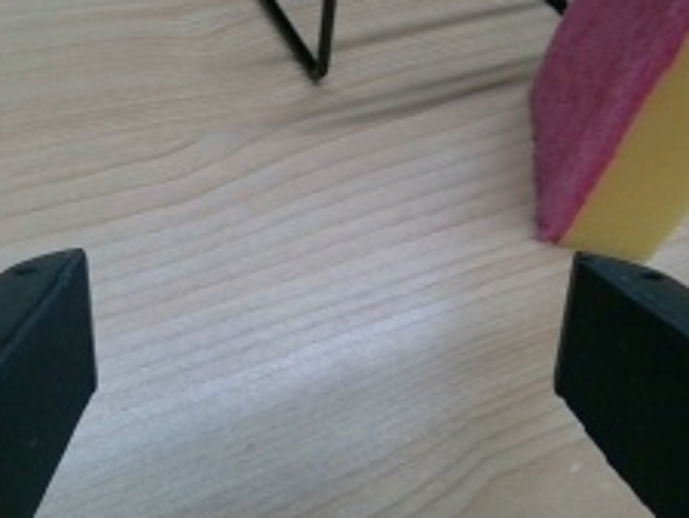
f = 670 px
the point at (580, 445) camera distance (m): 0.160
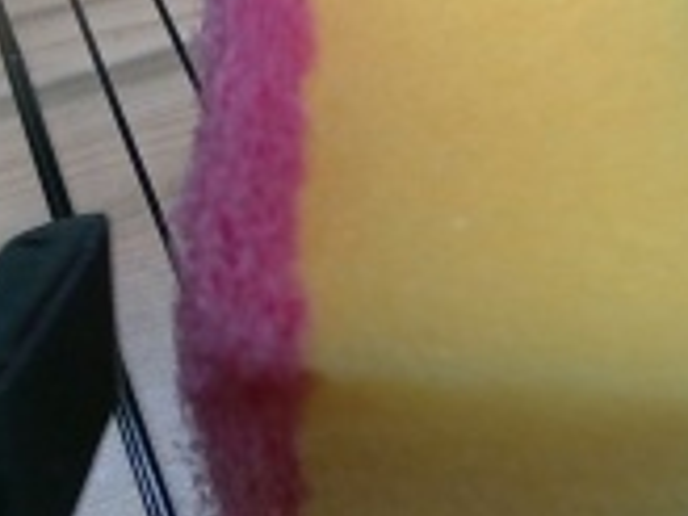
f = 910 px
the point at (69, 299) camera distance (m): 0.084
